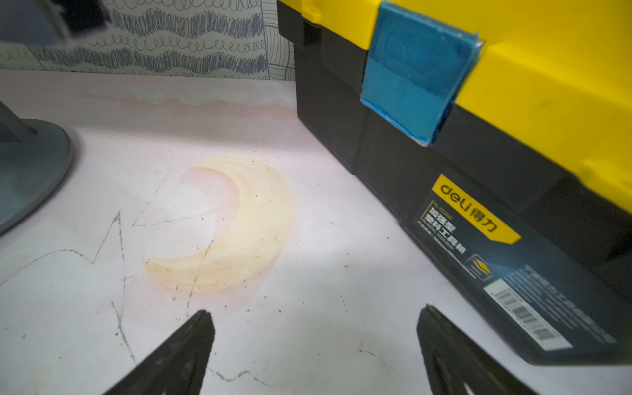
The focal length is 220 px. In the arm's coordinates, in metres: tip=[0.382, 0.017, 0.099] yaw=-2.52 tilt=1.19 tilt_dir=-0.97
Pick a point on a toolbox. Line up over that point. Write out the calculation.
Toolbox: pixel (547, 86)
Spot straight below the gripper: (308, 352)
Offset right in the picture ≈ 0.087 m
Offset up in the picture ≈ 0.062 m
Picture right, in the arm's axes = (cos(yaw), sin(yaw)) = (cos(-2.52), sin(-2.52)) = (-0.813, -0.582)
Picture up, in the arm's axes = (-sin(yaw), cos(yaw)) = (0.582, -0.813)
Move = offset right * picture right + offset up * picture up = 0.087 * (-0.813, -0.582) + 0.062 * (0.582, -0.813) = (-0.035, -0.101) m
New position = tip + move = (0.382, 0.017) + (-0.035, -0.101) = (0.347, -0.084) m
Length of the move = sqrt((-0.035)^2 + (-0.101)^2) = 0.107 m
Lined up before the move (within 0.02 m)? 0.107 >= 0.02, so no
